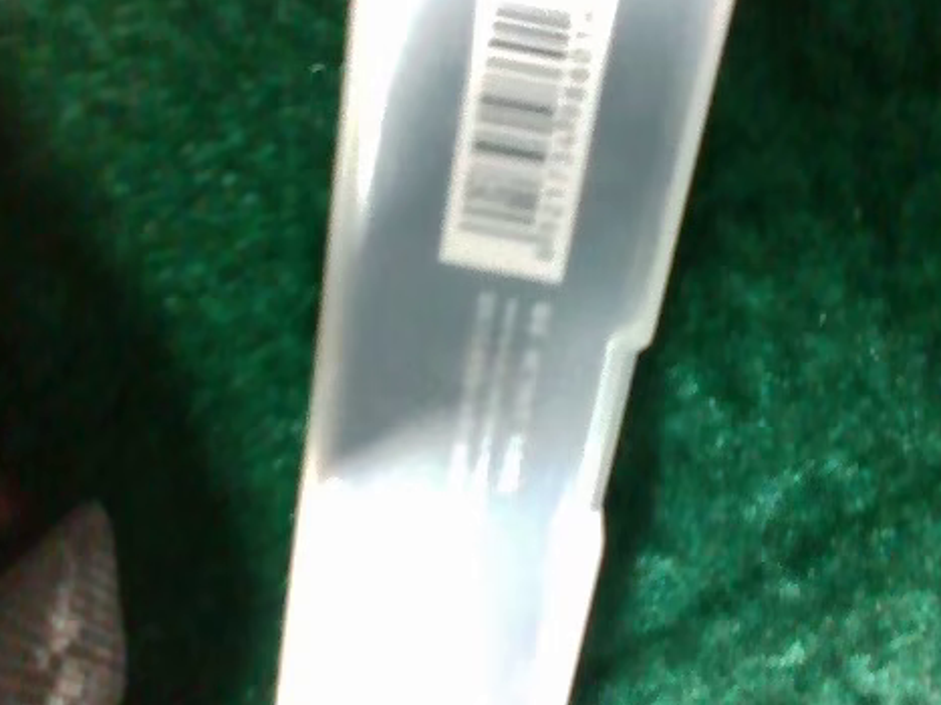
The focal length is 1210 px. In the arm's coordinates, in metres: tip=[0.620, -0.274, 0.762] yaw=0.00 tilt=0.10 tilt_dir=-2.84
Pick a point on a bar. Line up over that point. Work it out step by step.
Bar: pixel (506, 285)
Going straight down, the gripper lands at: (588, 476)
Error right in the picture ≈ -0.008 m
Error up in the picture ≈ 0.024 m
Picture right, in the arm's axes = (cos(yaw), sin(yaw)) = (cos(0.00), sin(0.00)) = (1.000, 0.000)
Picture up, in the arm's axes = (-sin(yaw), cos(yaw)) = (0.000, 1.000)
Move = error right × picture right + error up × picture up = -0.008 × (1.000, 0.000) + 0.024 × (0.000, 1.000) = (-0.008, 0.024) m
Target = tip + move = (0.620, -0.274) + (-0.008, 0.024) = (0.612, -0.250) m
Distance to move = √((-0.008)² + 0.024²) = 0.025 m
Lined up already (within 0.02 m)? 0.025 ≥ 0.02, so no
